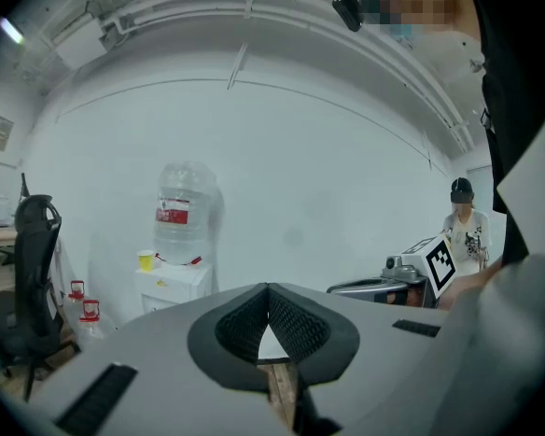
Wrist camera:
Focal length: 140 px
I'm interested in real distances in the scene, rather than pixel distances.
How much distance lies between the point at <369, 179> and the point at <336, 243>, point to point?
Answer:
58.5 centimetres.
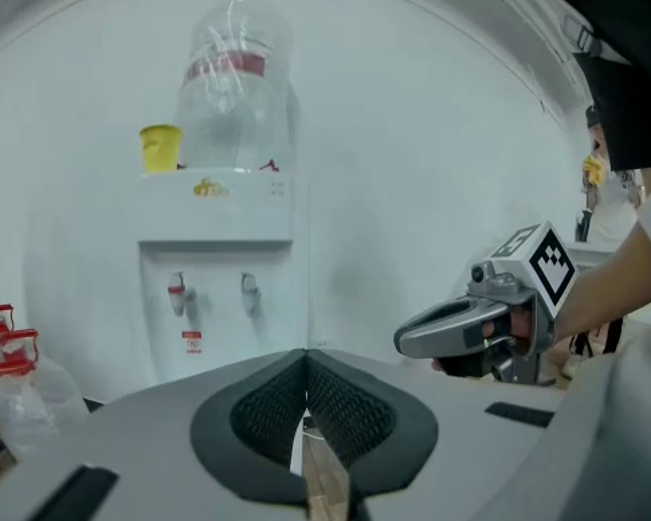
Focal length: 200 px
How much distance lies between the point at <244, 330> and the point at <199, 267>, point to point?
Answer:
13.5 centimetres.
